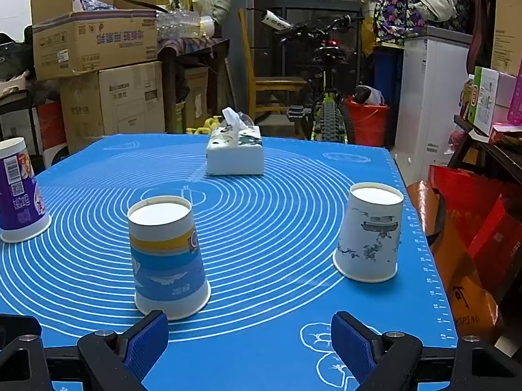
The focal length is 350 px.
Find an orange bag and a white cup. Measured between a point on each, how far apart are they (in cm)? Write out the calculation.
Orange bag: pixel (475, 310), depth ≈ 64.1 cm
White cup: pixel (366, 255), depth ≈ 31.1 cm
Difference in the image plane ≈ 40.3 cm
Depth difference = 64.1 − 31.1 = 33.0 cm
Distance = √(difference in the image plane² + depth difference²) = √(40.3² + 33.0²) = 52.1 cm
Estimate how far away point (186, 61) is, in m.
1.640
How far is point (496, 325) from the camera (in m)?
0.612
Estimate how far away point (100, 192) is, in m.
0.510
